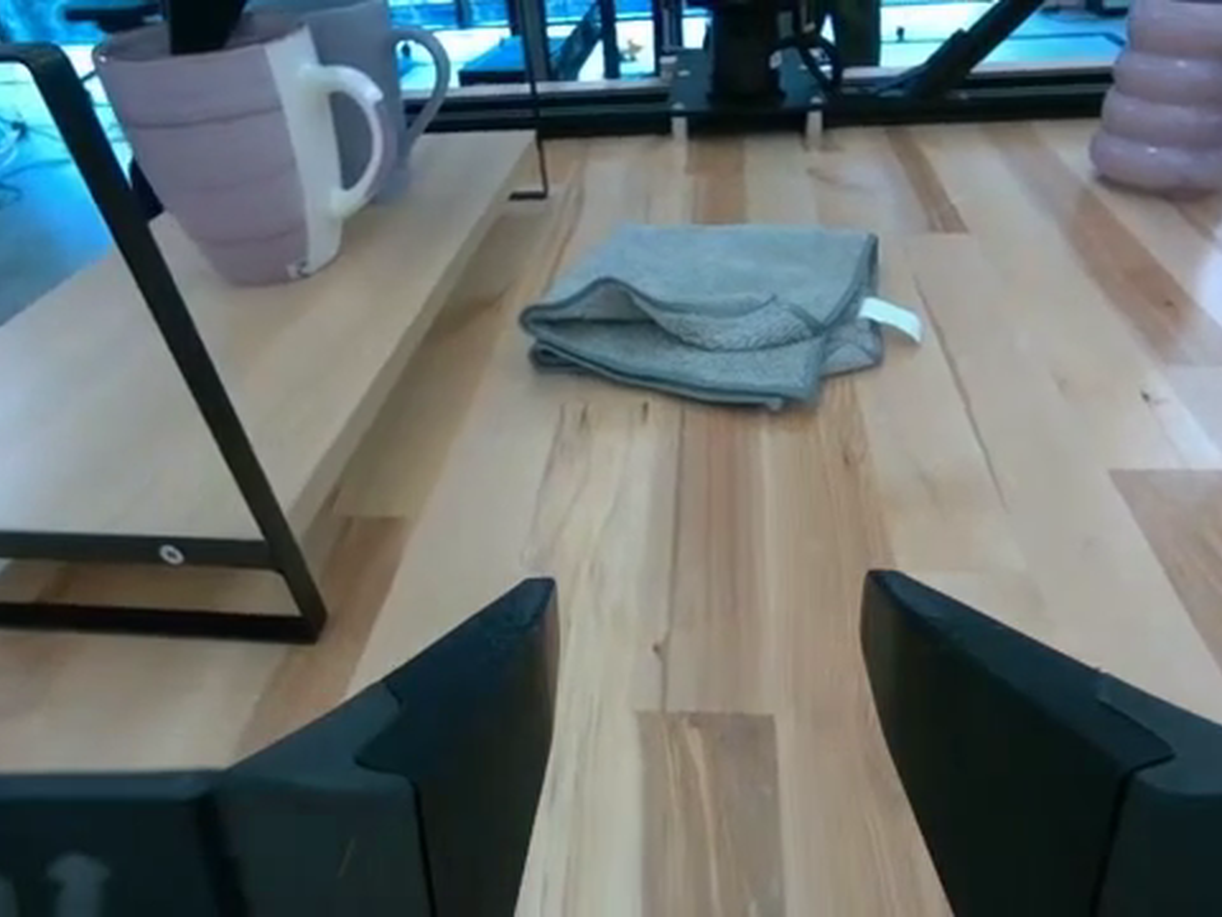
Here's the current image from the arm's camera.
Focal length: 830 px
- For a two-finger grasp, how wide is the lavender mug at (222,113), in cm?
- ~10.4 cm
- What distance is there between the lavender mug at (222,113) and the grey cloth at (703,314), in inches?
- ~8.6 in
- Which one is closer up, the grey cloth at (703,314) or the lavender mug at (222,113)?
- the lavender mug
